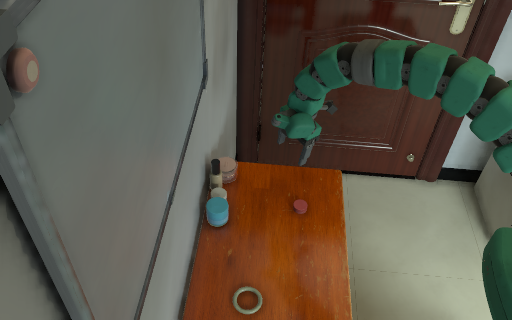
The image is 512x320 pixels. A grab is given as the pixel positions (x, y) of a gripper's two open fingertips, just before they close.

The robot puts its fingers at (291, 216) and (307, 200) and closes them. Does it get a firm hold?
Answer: Yes

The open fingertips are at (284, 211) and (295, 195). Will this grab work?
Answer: No

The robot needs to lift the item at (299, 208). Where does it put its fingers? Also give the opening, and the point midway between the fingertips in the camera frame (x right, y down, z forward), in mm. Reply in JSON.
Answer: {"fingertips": [[288, 206], [310, 210]], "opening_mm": 62, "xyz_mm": [124, 138, 1341]}

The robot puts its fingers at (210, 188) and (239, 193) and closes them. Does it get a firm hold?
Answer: No

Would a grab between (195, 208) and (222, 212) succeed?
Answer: No

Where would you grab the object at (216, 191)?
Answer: [[203, 205], [234, 210]]

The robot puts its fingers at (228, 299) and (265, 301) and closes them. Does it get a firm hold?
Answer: Yes

